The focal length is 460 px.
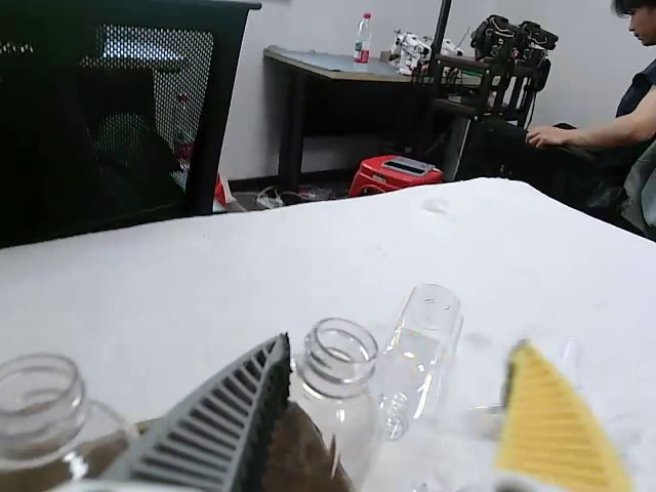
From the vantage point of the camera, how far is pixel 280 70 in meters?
2.062

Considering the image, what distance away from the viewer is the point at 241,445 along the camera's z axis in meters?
0.087

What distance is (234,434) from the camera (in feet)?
0.292

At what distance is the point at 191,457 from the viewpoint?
0.272 ft

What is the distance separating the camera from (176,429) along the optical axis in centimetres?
8.7

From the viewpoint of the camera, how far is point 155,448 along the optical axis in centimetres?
8.3

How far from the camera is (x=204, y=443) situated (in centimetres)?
8.6

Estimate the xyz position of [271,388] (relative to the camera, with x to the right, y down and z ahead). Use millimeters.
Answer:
(-11, 33, 106)

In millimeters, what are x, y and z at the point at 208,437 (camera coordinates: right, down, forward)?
(-21, 36, 87)

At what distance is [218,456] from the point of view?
84 millimetres

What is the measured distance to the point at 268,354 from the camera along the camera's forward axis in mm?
113
